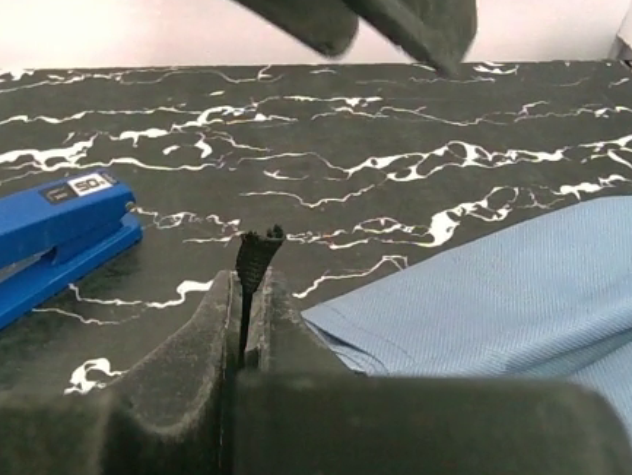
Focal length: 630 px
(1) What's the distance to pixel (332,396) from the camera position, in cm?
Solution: approximately 3 cm
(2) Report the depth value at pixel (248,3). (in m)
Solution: approximately 0.16 m
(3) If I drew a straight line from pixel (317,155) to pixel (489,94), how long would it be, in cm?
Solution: approximately 16 cm
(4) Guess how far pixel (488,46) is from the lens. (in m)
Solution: approximately 0.57 m
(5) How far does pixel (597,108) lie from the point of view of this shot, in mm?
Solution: approximately 482 mm
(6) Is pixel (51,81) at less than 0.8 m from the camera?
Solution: yes
